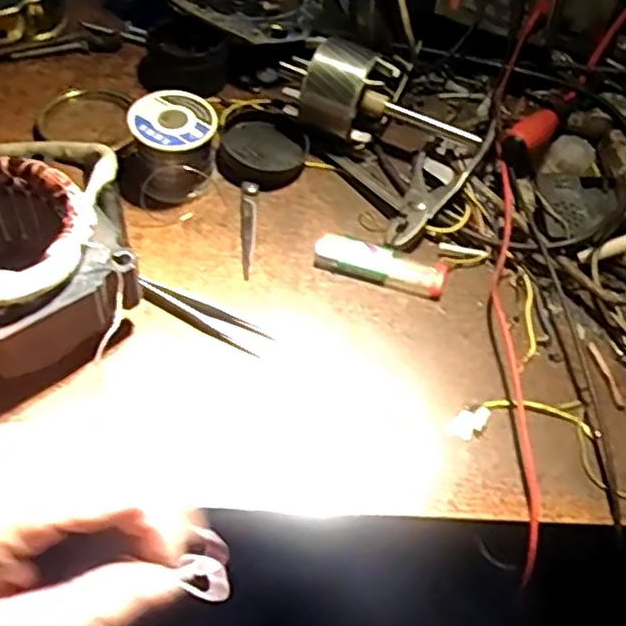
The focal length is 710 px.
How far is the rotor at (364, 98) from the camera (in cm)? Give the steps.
Opposite edges: (294, 57), (481, 144)
Physical span ≈ 14.3 cm
Span in the image = √((481 - 294)² + (144 - 57)²) = 206 px
Distance = focal length · physical span / span in the image = 710 · 14.3 / 206 = 49.3 cm
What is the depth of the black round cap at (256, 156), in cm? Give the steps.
Opposite edges: (216, 150), (308, 150)
Physical span ≈ 6.3 cm
Span in the image = 308 - 216 = 92 px
Distance = focal length · physical span / span in the image = 710 · 6.3 / 92 = 48.6 cm
